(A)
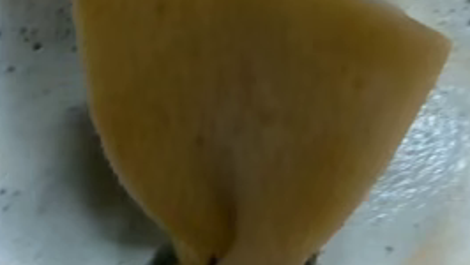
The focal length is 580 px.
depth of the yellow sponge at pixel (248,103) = 9 cm
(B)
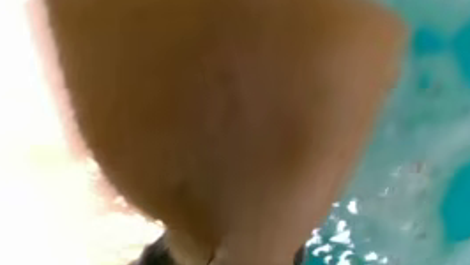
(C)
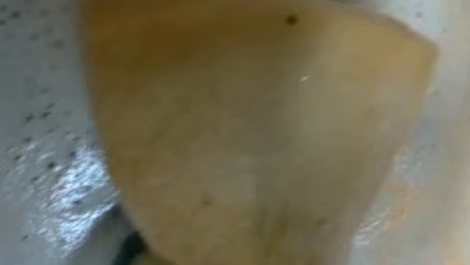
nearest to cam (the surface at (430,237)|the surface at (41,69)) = The surface at (41,69)
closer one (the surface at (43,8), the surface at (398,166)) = The surface at (43,8)
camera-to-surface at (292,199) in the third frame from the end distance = 9 cm
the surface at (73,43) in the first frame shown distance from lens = 11 cm
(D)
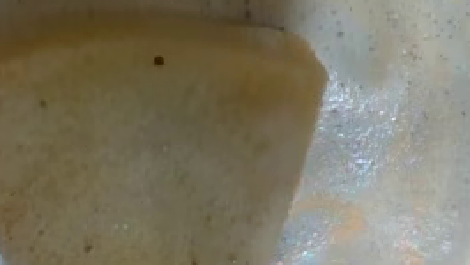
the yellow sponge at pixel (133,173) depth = 9 cm
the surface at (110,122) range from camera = 8 cm
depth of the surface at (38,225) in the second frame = 19 cm
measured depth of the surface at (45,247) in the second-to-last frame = 12 cm
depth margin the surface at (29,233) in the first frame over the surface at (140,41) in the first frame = 4 cm
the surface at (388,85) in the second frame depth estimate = 17 cm
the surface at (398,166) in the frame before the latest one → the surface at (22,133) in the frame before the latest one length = 8 cm
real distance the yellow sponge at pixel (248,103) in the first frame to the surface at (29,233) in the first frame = 7 cm
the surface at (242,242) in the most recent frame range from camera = 10 cm
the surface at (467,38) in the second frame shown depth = 17 cm
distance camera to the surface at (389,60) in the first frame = 9 cm
